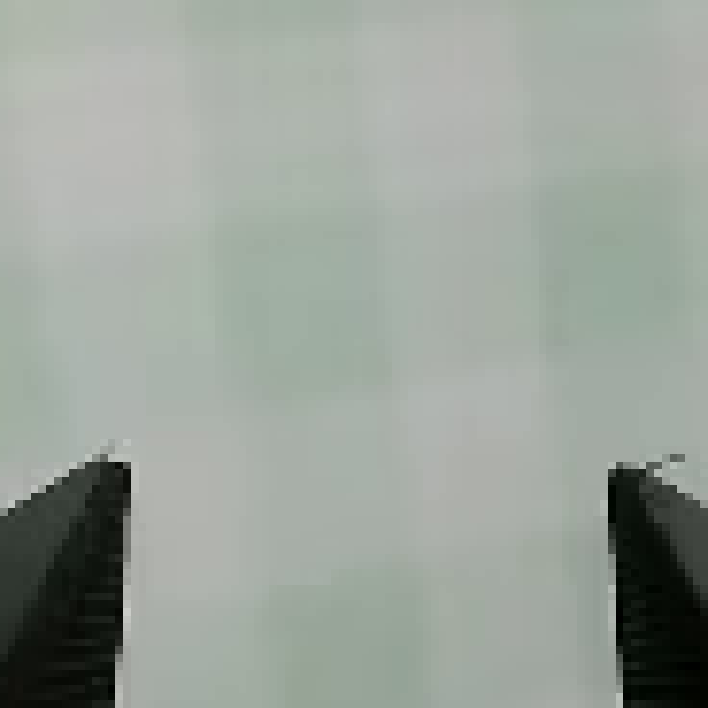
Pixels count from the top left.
What distance separates the surface at <26, 250> from the camera (centimeters)?
=> 37.4
Next, the distance between the surface at <681, 427> and the surface at <26, 250>. Use centimeters.
=> 16.3
Say the depth of the surface at <704, 180>. Use centimeters.
=> 43.5
how far away is the surface at <319, 265> from the surface at <581, 696>
Use centimeters.
=> 12.3
What's the depth of the surface at <365, 242> in this frame (centimeters)?
=> 40.3
What's the length of the vector from the surface at <704, 180> to the surface at <365, 242> (centimeters)?
=> 8.8
If I'm looking through this camera, how far away is the surface at <319, 265> (centimeters)?
=> 39.9
